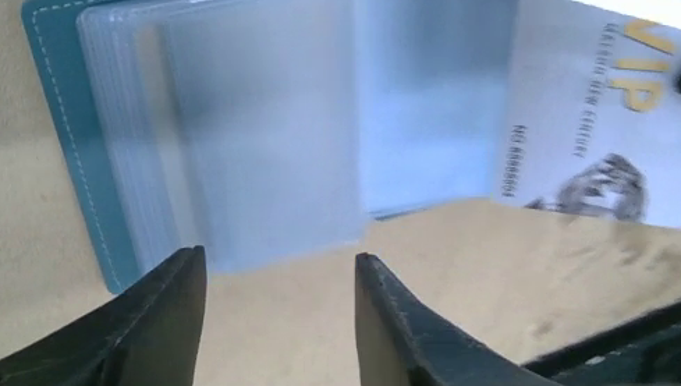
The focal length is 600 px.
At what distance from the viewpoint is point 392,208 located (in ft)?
0.758

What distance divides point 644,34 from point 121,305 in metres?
0.129

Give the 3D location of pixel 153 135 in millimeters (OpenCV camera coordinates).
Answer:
(-54, -16, 168)

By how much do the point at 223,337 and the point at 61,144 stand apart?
0.356 feet

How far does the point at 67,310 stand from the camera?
0.203 m

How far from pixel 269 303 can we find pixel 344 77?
101mm

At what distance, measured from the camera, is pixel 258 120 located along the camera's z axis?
0.594 feet

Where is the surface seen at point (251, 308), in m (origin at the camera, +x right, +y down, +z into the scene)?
(-0.036, 0.046, 0.239)

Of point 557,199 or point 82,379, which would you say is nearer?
point 82,379

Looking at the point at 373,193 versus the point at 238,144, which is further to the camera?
the point at 373,193

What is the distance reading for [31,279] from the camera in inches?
7.51

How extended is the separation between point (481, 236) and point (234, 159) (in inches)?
5.35

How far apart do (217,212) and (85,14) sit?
0.237ft

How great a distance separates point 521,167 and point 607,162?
22 mm

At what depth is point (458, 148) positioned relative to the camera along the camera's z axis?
0.225 meters

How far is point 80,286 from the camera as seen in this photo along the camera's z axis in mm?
200

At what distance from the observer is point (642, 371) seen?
404 mm

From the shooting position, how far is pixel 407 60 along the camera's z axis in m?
0.197

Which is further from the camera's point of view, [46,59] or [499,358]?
[46,59]

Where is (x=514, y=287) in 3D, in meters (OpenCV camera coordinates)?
(0.087, 0.047, 0.308)

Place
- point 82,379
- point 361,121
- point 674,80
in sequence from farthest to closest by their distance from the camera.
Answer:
point 361,121
point 674,80
point 82,379

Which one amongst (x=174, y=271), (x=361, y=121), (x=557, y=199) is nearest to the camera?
(x=174, y=271)

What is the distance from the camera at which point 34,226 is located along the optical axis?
0.181 meters
